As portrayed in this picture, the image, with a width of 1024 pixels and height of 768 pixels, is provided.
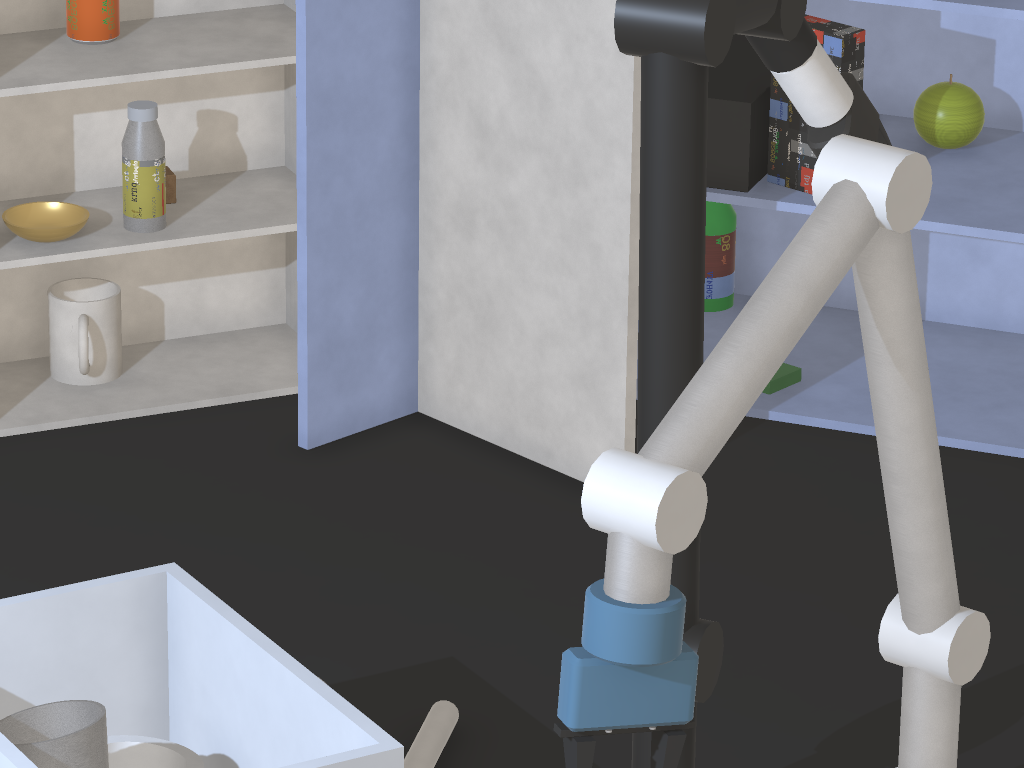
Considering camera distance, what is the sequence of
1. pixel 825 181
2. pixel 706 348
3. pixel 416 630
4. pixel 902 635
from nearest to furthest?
pixel 825 181 < pixel 902 635 < pixel 416 630 < pixel 706 348

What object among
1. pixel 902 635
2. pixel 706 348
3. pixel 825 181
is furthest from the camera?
pixel 706 348

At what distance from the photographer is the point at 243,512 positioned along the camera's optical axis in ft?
13.30

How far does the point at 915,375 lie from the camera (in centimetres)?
324.7

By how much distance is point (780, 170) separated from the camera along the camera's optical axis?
167.40 inches

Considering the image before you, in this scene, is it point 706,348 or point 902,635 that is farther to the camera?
point 706,348

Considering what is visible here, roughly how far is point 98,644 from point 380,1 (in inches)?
37.60

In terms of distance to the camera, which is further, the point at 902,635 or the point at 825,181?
the point at 902,635

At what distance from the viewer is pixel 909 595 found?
3366mm

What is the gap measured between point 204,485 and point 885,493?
3.239 feet

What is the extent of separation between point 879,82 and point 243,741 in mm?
1440

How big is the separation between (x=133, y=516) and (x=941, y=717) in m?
0.96

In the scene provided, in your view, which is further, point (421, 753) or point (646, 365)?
point (421, 753)

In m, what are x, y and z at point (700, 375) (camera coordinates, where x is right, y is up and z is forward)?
(0.136, 0.006, 3.068)

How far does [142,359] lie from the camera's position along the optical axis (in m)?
4.41

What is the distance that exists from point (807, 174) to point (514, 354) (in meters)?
0.35

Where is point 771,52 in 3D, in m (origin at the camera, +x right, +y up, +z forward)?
(0.219, 0.279, 3.582)

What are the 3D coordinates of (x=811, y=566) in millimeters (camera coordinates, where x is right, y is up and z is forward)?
(278, -170, 3953)

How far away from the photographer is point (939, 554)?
3341mm

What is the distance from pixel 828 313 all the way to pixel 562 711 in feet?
5.11

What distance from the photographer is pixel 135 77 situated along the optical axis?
4154mm

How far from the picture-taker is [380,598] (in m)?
3.87

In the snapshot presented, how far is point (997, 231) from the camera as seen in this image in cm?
413.9
